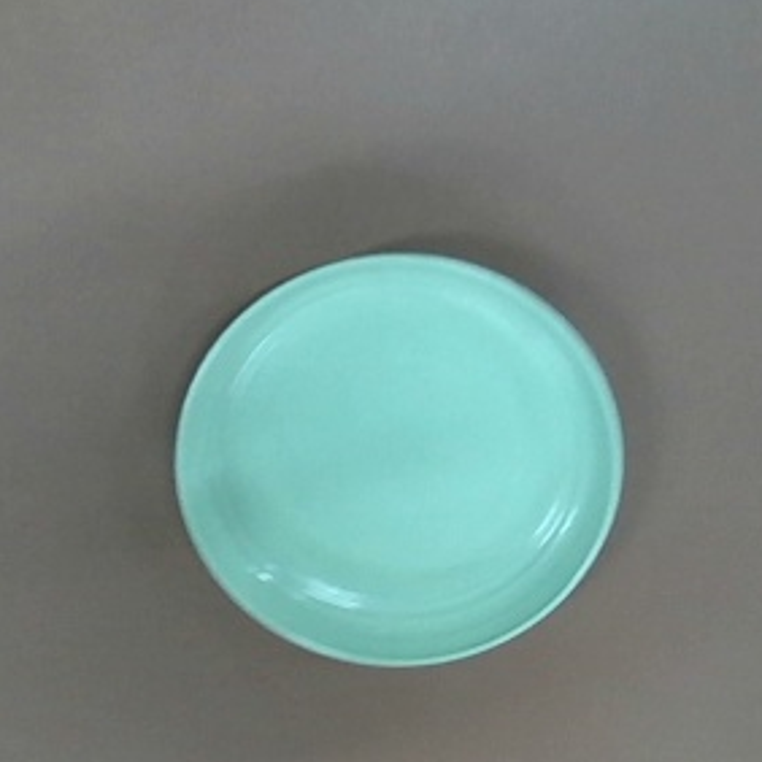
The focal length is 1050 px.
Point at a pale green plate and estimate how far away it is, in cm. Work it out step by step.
Pixel: (401, 449)
Edges: (176, 459), (622, 459)
Size in the image = 622 − 176 = 446 px
True size ≈ 19.8 cm
Distance = focal length × true size / size in the image = 1050 × 19.8 / 446 = 46.6 cm
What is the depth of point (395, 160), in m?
0.447
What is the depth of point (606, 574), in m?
0.506
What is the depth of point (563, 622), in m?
0.516
